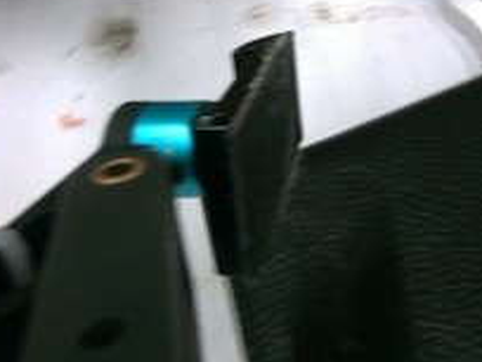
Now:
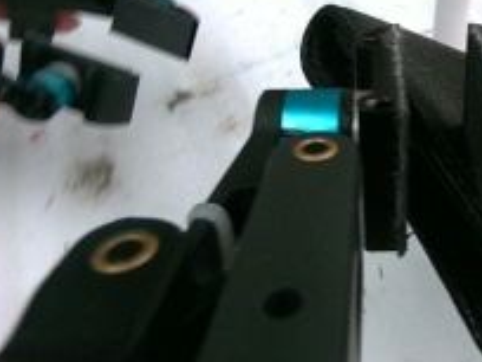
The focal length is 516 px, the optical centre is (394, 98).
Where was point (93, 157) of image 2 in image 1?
[118, 17]
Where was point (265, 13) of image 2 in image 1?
out of view
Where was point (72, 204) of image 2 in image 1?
[91, 59]
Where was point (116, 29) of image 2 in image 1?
out of view
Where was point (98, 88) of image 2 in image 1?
out of view
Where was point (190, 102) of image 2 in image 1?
out of view
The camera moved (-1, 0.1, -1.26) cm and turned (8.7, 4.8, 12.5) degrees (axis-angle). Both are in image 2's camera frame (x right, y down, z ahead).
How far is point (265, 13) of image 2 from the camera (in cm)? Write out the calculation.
Same point in image 1: out of view, so can't triangulate
Depth by eye ~ 37.7 cm
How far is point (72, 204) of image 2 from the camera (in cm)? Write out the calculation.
Same point in image 1: (91, 59)
Lens distortion: small
Without the rotation = (91, 59) rotated by (-8.7, -4.8, -12.5) degrees = (34, 213)
Shift in x = 34 - 72 = -38 px
Pixels from centre = 34 - 394 = -360 px
Depth = (focal length * move right - pixels from centre * move ahead) / shift = (516 * (-1) - (-360) * (-1.26)) / (-38) = (-516 - 453.6) / (-38) = -969.6 / (-38) = 25.5 cm
